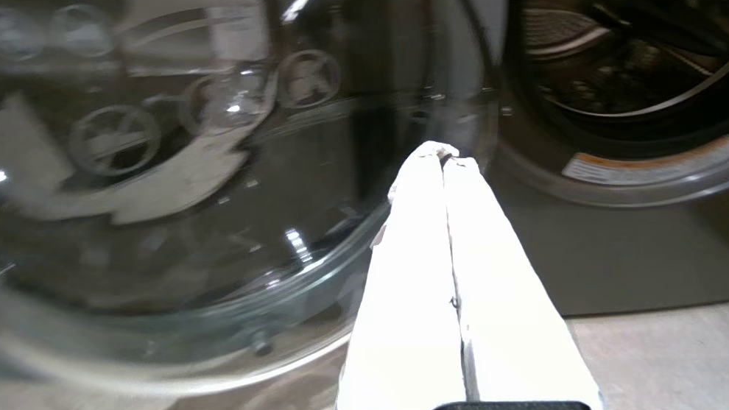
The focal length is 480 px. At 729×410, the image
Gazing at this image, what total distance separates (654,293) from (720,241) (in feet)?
0.465

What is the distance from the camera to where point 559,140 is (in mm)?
626

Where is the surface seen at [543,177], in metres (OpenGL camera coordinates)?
(0.246, 0.038, -0.641)

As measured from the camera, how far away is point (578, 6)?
100.0 centimetres

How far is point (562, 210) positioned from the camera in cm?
66.4

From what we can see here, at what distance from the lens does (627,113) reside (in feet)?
2.262

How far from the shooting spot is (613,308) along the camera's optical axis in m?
0.828

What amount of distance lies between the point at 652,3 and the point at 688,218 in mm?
527

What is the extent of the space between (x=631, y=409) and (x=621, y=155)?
16.11 inches

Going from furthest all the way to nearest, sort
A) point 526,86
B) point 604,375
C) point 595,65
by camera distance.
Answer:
1. point 595,65
2. point 604,375
3. point 526,86

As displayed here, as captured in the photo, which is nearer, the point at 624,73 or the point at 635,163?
the point at 635,163

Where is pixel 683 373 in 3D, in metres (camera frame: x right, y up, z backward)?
(0.535, -0.283, -0.766)

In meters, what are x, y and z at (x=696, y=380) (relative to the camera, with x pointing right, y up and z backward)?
(0.549, -0.292, -0.754)

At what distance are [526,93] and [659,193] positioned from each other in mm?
267

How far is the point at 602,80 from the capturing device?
97.0 centimetres

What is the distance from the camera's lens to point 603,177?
65.6 centimetres

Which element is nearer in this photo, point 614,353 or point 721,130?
point 721,130

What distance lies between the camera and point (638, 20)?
967 mm

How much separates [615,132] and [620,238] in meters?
0.165

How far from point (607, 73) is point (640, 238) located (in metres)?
0.438

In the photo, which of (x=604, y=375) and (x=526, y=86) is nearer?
(x=526, y=86)

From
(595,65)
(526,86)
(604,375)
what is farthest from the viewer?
(595,65)

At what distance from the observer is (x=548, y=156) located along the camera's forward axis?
0.637 meters
